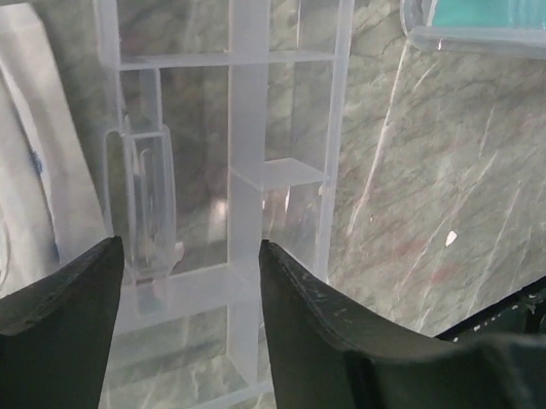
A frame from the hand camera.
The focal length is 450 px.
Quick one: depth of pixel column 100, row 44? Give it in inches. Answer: Its depth is about 6 in.
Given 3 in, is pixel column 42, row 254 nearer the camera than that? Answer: nope
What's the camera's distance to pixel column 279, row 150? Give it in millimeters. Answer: 193 mm from the camera.
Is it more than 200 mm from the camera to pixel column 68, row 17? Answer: nope
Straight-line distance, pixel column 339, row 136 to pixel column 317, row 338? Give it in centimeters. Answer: About 14 cm.
